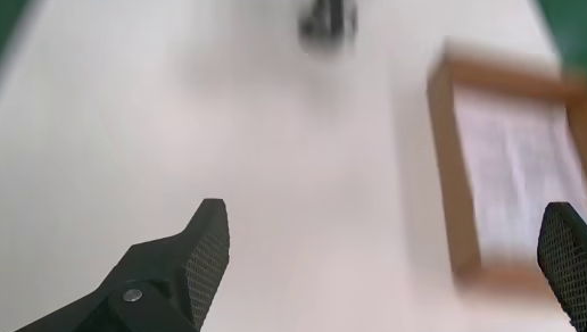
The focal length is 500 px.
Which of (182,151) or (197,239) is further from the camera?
(182,151)

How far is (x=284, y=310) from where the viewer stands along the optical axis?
1.192ft

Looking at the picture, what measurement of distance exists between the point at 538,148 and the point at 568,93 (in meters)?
0.07

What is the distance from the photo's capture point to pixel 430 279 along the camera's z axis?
39.1 cm

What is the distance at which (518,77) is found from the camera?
461 mm

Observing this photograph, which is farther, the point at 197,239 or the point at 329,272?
the point at 329,272

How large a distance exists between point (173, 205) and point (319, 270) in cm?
12.2

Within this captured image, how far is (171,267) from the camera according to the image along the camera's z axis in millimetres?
114

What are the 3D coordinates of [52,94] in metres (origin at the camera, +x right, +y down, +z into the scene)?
(-0.186, -0.055, 0.416)

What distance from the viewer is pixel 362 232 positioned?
1.317 ft

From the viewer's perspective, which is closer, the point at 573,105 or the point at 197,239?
the point at 197,239

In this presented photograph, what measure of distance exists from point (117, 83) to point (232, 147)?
110mm

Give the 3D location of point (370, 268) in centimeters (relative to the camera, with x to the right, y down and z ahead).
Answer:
(6.1, 8.2, 38.8)

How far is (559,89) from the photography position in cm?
46.7

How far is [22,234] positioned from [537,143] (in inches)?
17.38

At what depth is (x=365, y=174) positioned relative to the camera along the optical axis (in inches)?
16.76

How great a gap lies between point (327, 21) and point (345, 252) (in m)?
0.20

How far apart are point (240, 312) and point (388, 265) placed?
0.396 ft

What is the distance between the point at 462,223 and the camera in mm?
389

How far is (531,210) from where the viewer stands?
0.42 metres

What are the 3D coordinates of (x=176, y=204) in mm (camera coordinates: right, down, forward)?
(-88, 30, 393)
